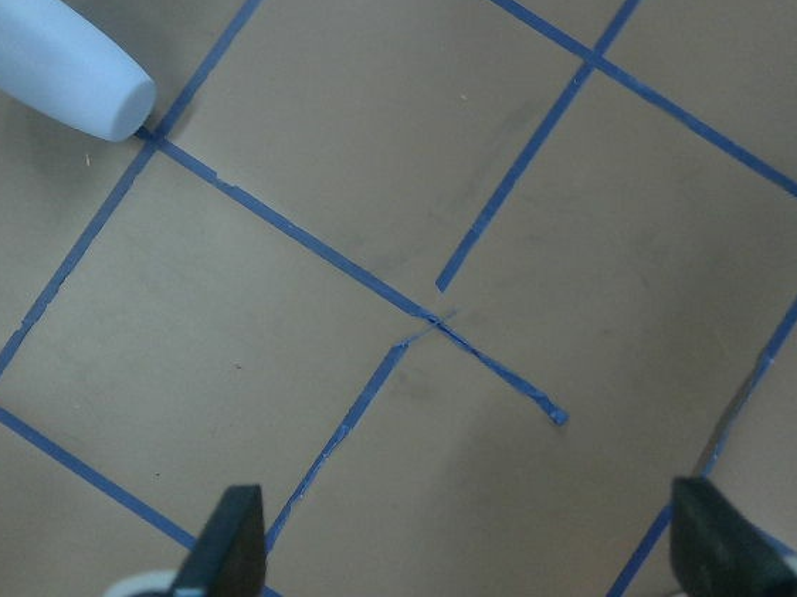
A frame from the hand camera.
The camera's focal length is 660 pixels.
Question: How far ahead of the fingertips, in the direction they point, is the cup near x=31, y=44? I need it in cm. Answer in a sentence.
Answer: The cup near x=31, y=44 lies ahead of the gripper tips, along the gripper axis, by 29.2 cm.

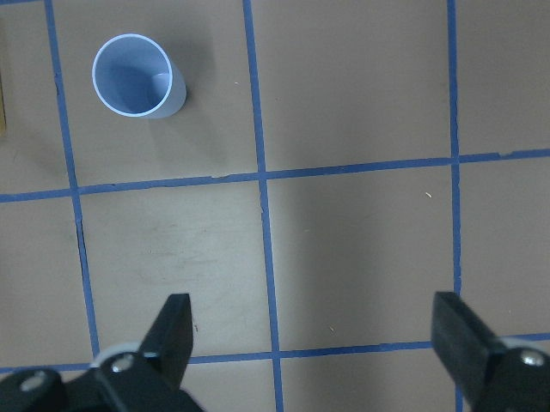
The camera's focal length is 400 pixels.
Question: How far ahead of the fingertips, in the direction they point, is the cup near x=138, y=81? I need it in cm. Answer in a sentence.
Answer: The cup near x=138, y=81 lies ahead of the gripper tips, along the gripper axis, by 34.7 cm.

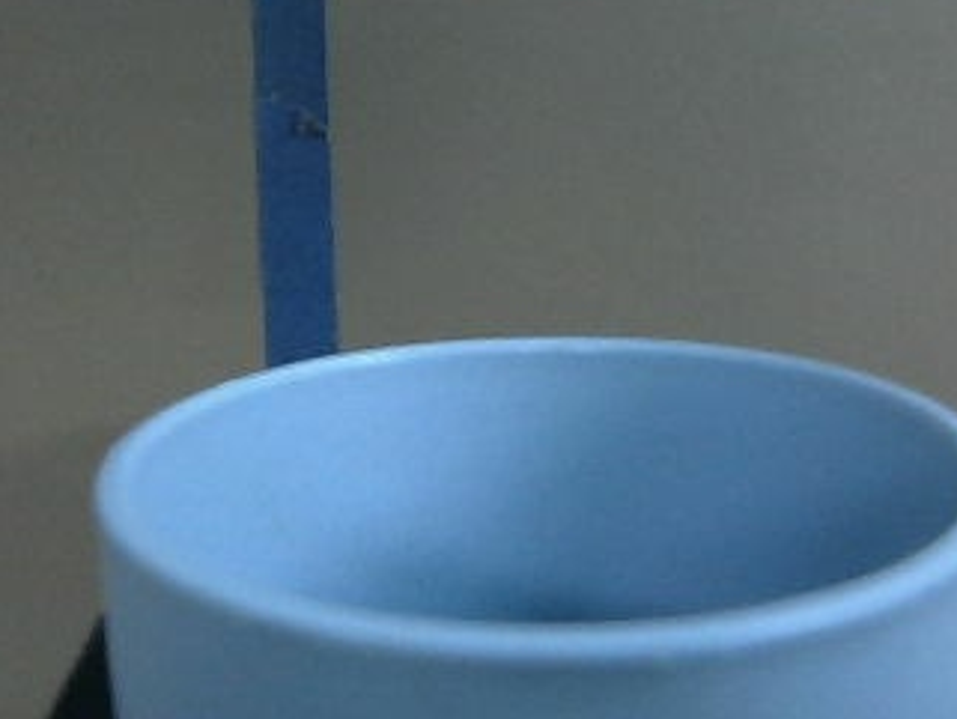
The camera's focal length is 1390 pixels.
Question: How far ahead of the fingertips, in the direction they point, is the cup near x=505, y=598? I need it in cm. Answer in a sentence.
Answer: The cup near x=505, y=598 lies ahead of the gripper tips, along the gripper axis, by 1.1 cm.

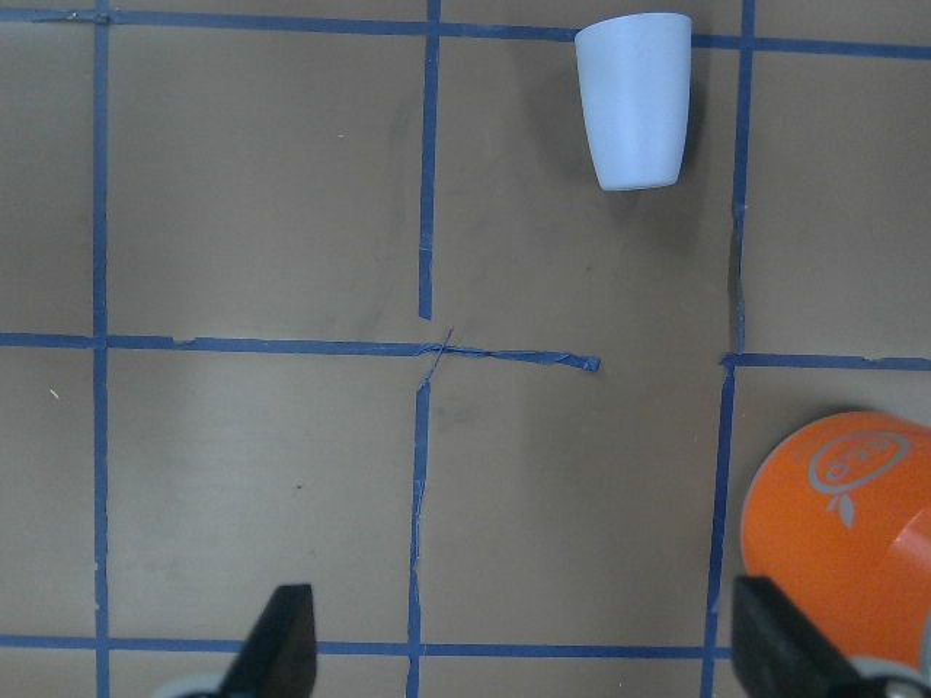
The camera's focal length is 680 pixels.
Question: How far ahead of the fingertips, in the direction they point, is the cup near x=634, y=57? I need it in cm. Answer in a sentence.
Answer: The cup near x=634, y=57 lies ahead of the gripper tips, along the gripper axis, by 30.4 cm.

